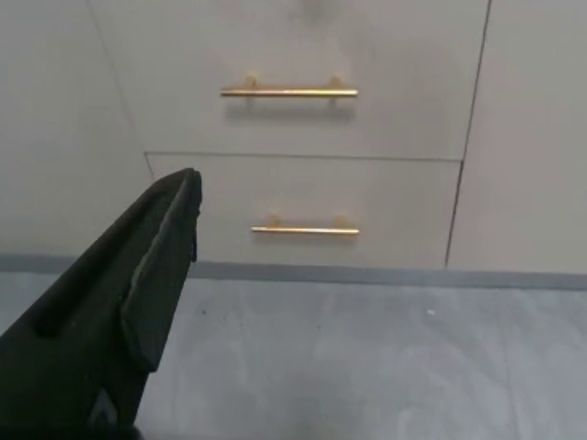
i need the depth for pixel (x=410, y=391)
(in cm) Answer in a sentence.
The distance from the camera to pixel (x=410, y=391) is 74 cm.
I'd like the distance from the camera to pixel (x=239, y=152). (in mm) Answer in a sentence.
The estimated depth of pixel (x=239, y=152) from the camera is 693 mm.
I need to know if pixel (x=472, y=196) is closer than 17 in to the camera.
No.
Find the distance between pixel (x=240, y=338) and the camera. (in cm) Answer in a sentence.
Pixel (x=240, y=338) sits 83 cm from the camera.
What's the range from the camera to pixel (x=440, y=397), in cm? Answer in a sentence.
The estimated depth of pixel (x=440, y=397) from the camera is 72 cm.
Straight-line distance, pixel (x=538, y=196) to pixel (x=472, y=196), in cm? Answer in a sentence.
The segment joining pixel (x=538, y=196) and pixel (x=472, y=196) has a length of 9 cm.
